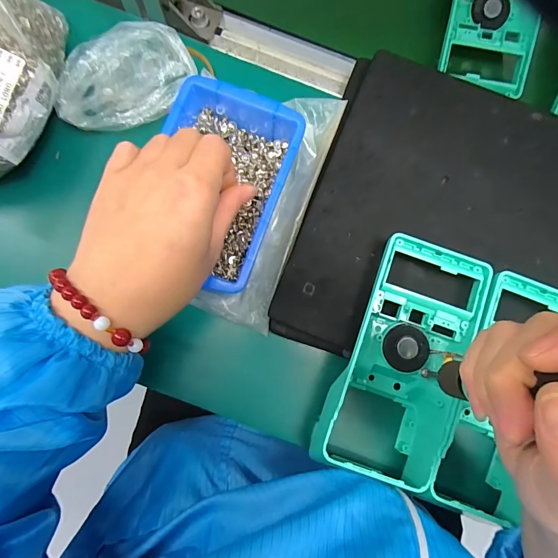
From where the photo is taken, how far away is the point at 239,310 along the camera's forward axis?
0.30 metres

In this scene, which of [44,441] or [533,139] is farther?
[533,139]

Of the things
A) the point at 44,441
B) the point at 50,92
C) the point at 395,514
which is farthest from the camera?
the point at 50,92

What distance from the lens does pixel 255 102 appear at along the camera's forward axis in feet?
0.88

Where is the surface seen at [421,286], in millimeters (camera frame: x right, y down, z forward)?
(112, 6, 280)

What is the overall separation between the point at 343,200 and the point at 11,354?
23.5cm

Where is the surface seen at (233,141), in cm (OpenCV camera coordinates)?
(-3.8, -11.6, 30.0)

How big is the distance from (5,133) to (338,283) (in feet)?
0.88

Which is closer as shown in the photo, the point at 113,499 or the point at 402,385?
the point at 402,385

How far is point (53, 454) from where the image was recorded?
21.9cm

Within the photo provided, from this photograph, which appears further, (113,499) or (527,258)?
(113,499)

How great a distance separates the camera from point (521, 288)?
26.8cm

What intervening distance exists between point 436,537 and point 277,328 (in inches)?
6.71

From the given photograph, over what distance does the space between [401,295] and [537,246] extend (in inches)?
5.09

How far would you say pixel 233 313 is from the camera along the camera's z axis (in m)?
0.29

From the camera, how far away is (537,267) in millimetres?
286

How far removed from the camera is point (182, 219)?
7.76 inches

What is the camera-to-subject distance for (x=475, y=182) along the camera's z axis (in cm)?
29.4

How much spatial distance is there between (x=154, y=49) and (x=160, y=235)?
19.7 centimetres

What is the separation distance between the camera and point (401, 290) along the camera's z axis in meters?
0.26

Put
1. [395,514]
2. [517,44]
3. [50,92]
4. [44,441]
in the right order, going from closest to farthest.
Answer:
[44,441] < [395,514] < [50,92] < [517,44]

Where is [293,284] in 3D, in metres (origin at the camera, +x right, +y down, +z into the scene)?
(0.012, 0.005, 0.279)

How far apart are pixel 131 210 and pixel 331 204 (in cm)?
15.3
